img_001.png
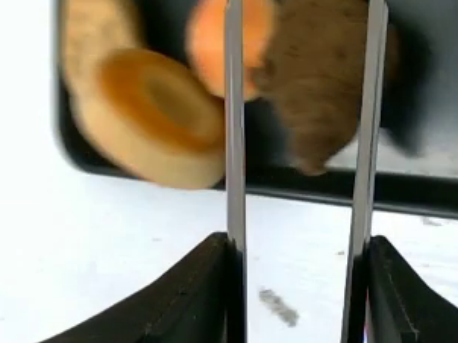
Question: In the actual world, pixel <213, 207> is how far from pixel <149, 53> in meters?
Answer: 0.106 metres

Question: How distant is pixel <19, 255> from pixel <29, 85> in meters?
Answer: 0.146 metres

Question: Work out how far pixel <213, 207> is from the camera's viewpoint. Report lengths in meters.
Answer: 0.399 metres

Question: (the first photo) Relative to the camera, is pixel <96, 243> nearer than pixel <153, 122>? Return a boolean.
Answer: False

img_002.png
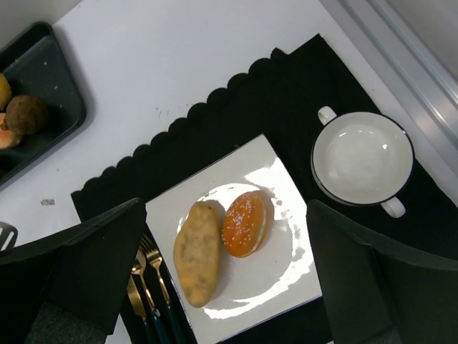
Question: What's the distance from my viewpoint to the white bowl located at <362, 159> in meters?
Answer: 0.338 metres

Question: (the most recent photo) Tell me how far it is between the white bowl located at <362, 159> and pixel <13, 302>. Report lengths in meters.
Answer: 0.346 metres

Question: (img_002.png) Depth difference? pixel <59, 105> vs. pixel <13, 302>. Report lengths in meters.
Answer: 0.447 metres

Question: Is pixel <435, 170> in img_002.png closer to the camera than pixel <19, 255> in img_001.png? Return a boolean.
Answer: True

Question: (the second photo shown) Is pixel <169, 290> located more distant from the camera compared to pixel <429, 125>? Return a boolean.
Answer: True

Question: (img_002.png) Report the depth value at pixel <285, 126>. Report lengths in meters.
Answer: 0.386 metres

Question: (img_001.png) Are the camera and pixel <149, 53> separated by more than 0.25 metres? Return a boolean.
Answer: True

